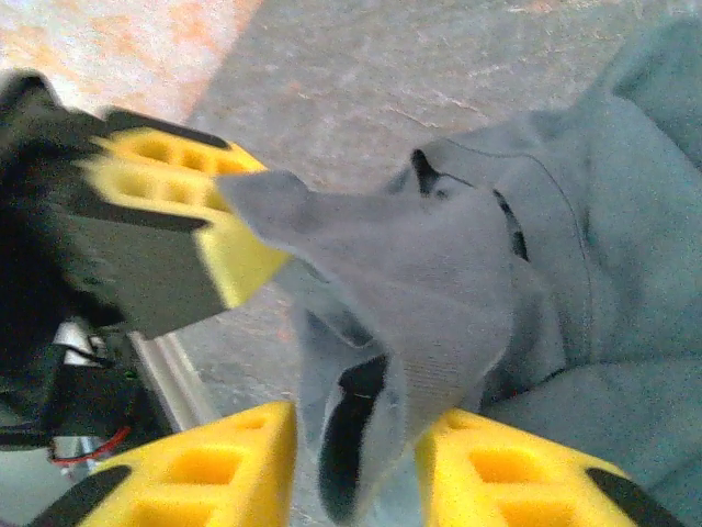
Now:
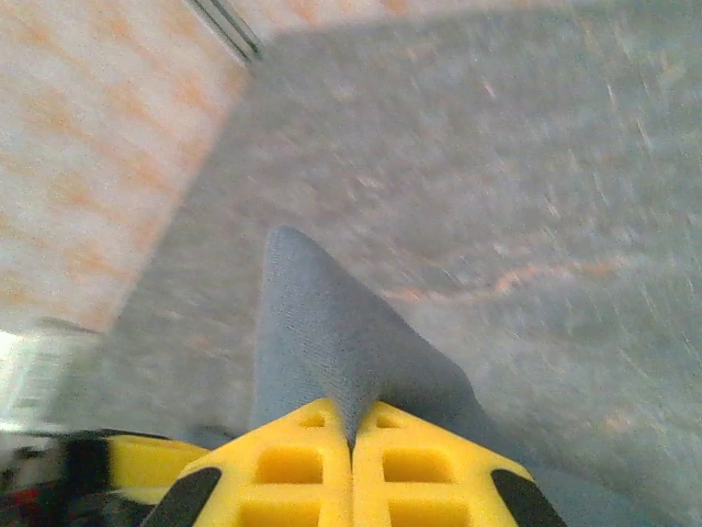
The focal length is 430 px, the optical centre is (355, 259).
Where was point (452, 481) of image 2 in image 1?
on the gripper
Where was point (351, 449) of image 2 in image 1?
on the gripper
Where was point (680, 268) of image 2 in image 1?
out of view
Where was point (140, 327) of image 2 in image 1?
[237, 84]
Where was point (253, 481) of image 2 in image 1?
on the gripper
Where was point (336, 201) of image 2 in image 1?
out of view
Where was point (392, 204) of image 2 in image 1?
out of view
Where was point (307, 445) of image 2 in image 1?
on the gripper
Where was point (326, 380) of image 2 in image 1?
moved
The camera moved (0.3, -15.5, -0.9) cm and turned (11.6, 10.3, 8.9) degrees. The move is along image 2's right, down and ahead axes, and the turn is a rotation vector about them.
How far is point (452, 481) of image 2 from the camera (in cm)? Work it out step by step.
Same point in image 1: it moves with the camera, so can't triangulate
Depth: about 6.3 cm
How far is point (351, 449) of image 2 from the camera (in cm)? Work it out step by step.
Same point in image 1: it moves with the camera, so can't triangulate
Depth: about 7.0 cm
